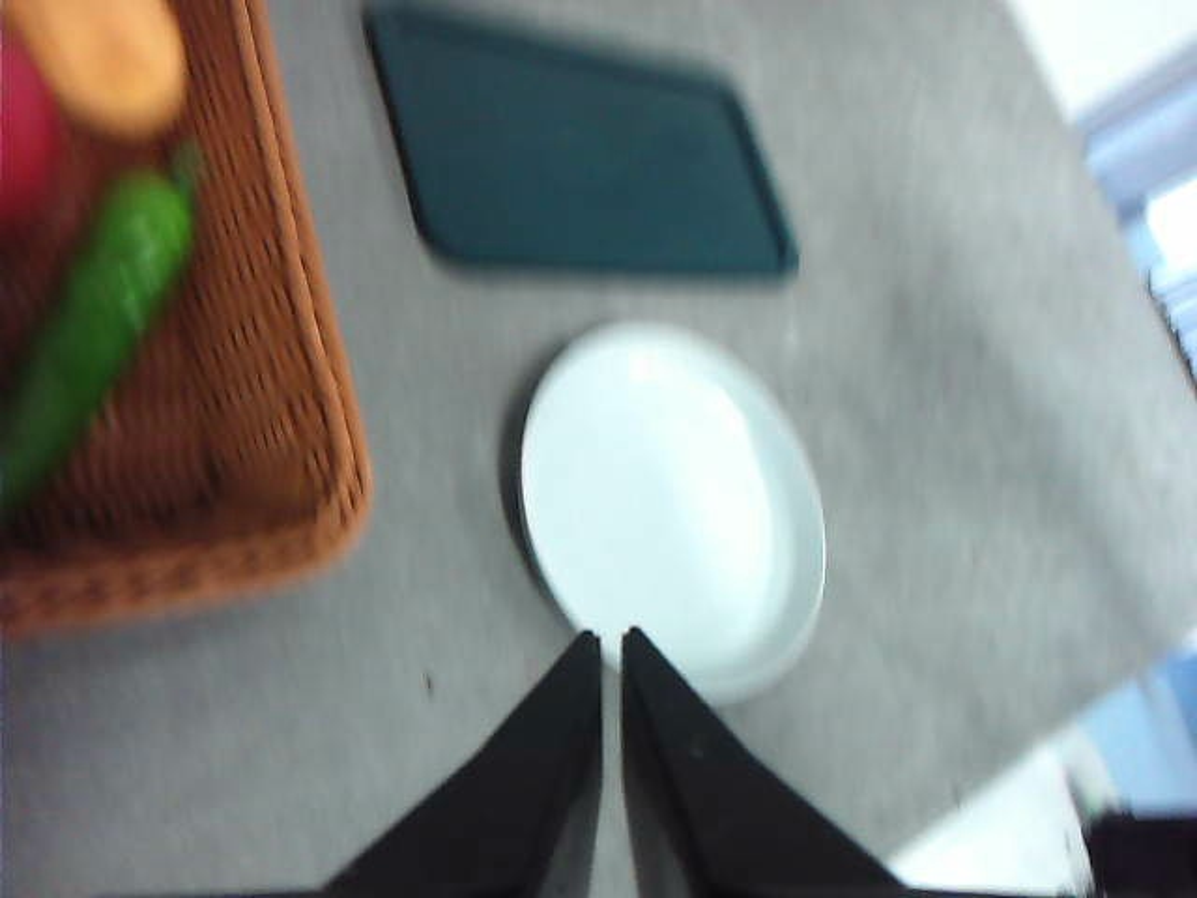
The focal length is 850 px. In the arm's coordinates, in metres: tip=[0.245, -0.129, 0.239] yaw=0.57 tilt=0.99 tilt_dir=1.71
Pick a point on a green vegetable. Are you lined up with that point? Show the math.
Green vegetable: pixel (135, 253)
Going straight down, the gripper lands at: (267, 813)
Error right in the picture ~ -0.084 m
Error up in the picture ~ 0.160 m
Picture right, in the arm's axes = (cos(yaw), sin(yaw)) = (cos(0.57), sin(0.57)) = (0.842, 0.540)
Picture up, in the arm's axes = (-sin(yaw), cos(yaw)) = (-0.540, 0.842)
Move = error right * picture right + error up * picture up = -0.084 * (0.842, 0.540) + 0.160 * (-0.540, 0.842) = (-0.157, 0.089) m
Target = tip + move = (0.245, -0.129) + (-0.157, 0.089) = (0.088, -0.040) m
Distance to move = sqrt((-0.157)**2 + 0.089**2) = 0.180 m
Lined up (within 0.02 m)? 0.180 >= 0.02, so no
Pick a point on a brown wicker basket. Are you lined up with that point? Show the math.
Brown wicker basket: pixel (217, 481)
Going straight down, the gripper lands at: (267, 813)
Error right in the picture ~ -0.041 m
Error up in the picture ~ 0.105 m
Picture right, in the arm's axes = (cos(yaw), sin(yaw)) = (cos(0.57), sin(0.57)) = (0.842, 0.540)
Picture up, in the arm's axes = (-sin(yaw), cos(yaw)) = (-0.540, 0.842)
Move = error right * picture right + error up * picture up = -0.041 * (0.842, 0.540) + 0.105 * (-0.540, 0.842) = (-0.091, 0.066) m
Target = tip + move = (0.245, -0.129) + (-0.091, 0.066) = (0.154, -0.063) m
Distance to move = sqrt((-0.091)**2 + 0.066**2) = 0.112 m
Lined up (within 0.02 m)? 0.112 >= 0.02, so no
